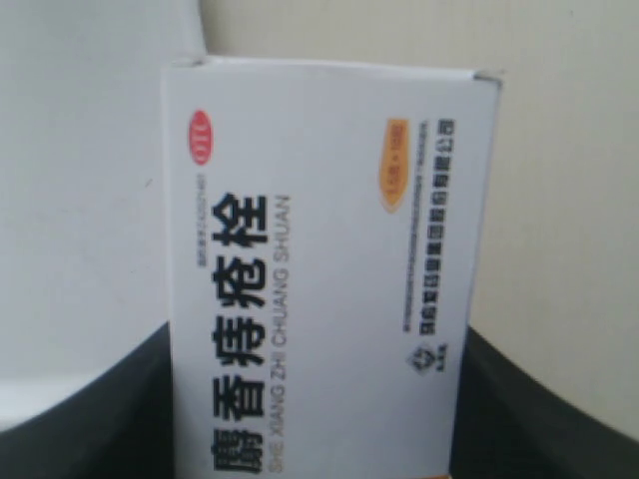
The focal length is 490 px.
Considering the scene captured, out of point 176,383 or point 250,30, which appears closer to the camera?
point 176,383

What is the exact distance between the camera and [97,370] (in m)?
0.22

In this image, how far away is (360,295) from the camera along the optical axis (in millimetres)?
87

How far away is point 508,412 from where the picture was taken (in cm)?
7.6

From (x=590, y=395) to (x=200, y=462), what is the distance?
170 millimetres

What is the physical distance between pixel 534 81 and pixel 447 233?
0.410 feet

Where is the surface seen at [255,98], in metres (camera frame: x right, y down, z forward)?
(-0.010, -0.019, 0.078)

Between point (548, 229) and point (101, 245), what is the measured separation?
18.1 centimetres

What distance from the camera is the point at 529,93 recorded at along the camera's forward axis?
0.605ft

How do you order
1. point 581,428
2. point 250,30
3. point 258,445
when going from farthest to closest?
point 250,30, point 258,445, point 581,428

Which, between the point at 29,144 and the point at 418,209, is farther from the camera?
the point at 29,144

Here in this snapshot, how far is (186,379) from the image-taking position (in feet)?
0.29

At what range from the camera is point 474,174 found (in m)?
0.08

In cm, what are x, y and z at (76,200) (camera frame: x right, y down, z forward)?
(-10.0, -0.7, 20.6)

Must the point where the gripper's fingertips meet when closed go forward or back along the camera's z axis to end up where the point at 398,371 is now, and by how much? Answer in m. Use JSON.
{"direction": "back", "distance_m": 0.028}

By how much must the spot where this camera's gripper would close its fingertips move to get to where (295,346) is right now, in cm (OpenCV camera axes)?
(-0.6, -0.9, -3.1)

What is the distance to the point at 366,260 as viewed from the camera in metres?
0.09

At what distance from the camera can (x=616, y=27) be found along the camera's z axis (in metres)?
0.18

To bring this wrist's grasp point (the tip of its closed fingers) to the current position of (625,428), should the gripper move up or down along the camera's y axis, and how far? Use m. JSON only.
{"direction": "down", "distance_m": 0.053}

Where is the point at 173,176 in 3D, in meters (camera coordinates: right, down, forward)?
(-0.024, -0.007, 0.081)

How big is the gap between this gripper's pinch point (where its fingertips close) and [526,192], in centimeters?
11.3

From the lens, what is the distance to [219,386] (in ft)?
0.29

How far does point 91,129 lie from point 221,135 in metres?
0.14

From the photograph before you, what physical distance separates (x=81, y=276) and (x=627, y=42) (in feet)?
0.76

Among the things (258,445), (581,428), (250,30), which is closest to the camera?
(581,428)

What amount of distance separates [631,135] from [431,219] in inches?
5.55

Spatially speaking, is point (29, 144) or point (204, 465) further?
point (29, 144)
